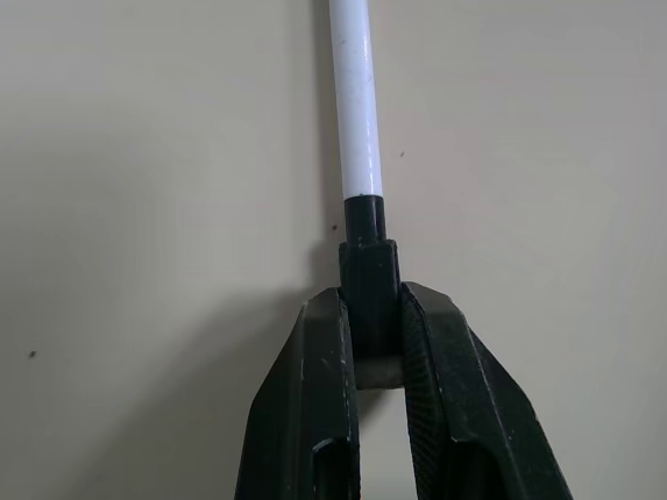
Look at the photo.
Straight-line distance, the spot at (377, 231) to the white pen at pixel (355, 88): 3cm.
Of the white pen at pixel (355, 88) and the spot at (461, 328), the more remote from the camera is the white pen at pixel (355, 88).
The camera sees the spot at (404, 135) at a depth of 10cm.
